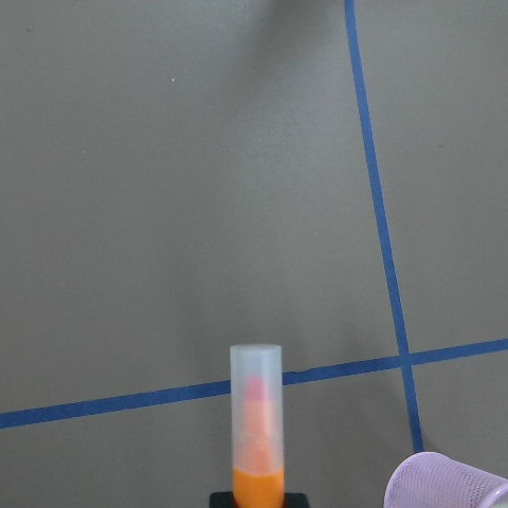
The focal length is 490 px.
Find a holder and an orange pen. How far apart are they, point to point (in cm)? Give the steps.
Holder: pixel (457, 492), depth ≈ 33.6 cm
Orange pen: pixel (257, 434), depth ≈ 15.8 cm
Difference in the image plane ≈ 18.3 cm
Depth difference = 33.6 - 15.8 = 17.8 cm
Distance = sqrt(difference in the image plane^2 + depth difference^2) = sqrt(18.3^2 + 17.8^2) = 25.5 cm
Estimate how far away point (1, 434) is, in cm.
33.1
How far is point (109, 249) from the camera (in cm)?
36.7
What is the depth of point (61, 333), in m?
0.350
